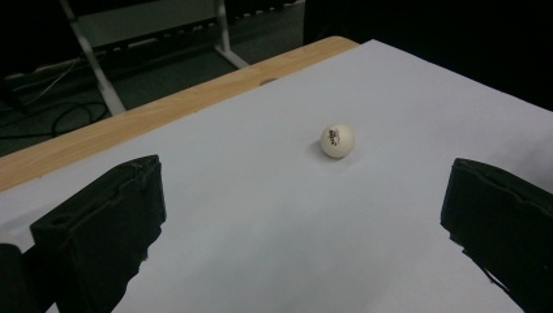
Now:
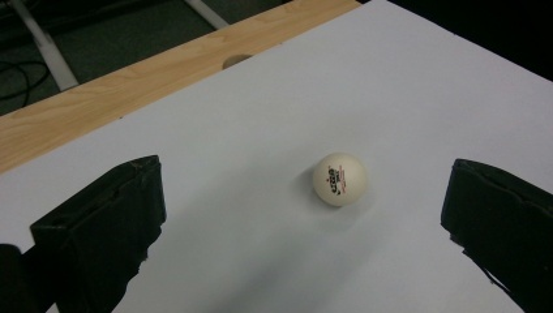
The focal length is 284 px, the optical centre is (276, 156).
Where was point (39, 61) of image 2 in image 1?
[100, 102]
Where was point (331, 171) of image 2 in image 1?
[331, 131]
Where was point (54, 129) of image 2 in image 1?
[150, 121]
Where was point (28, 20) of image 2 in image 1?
[97, 69]
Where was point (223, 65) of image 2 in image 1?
[260, 85]
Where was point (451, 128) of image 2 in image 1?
[420, 118]
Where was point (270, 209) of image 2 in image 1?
[293, 160]
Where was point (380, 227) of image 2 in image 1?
[364, 171]
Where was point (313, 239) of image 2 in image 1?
[320, 176]
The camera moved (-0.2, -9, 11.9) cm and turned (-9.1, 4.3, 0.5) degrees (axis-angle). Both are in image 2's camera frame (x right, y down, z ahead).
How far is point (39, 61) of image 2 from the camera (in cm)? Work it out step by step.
Match in image 1: (100, 102)
Lens distortion: small
With the camera's turn undone = (100, 102) rotated by (9.1, -4.3, -0.5) degrees = (59, 51)
Shift in x = 59 − 39 = 20 px
Pixels from centre = 59 − 276 = -217 px
Depth = (focal length × move right − pixels from centre × move ahead) ÷ shift = (284 × (-0.2) − (-217) × 11.9) ÷ 20 = (-56.8 − (-2582.3)) ÷ 20 = 2525.5 ÷ 20 = 126.3 cm
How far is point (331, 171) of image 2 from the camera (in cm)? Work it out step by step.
Match in image 1: (331, 131)
Lens distortion: small
With the camera's turn undone = (331, 131) rotated by (9.1, -4.3, -0.5) degrees = (310, 85)
Shift in y = 85 − 171 = -86 px
Pixels from centre = 85 − 156 = -71 px
Depth = (focal length × move down − pixels from centre × move ahead) ÷ shift = (284 × (-9) − (-71) × 11.9) ÷ (-86) = (-2556 − (-844.9)) ÷ (-86) = -1711.1 ÷ (-86) = 19.9 cm
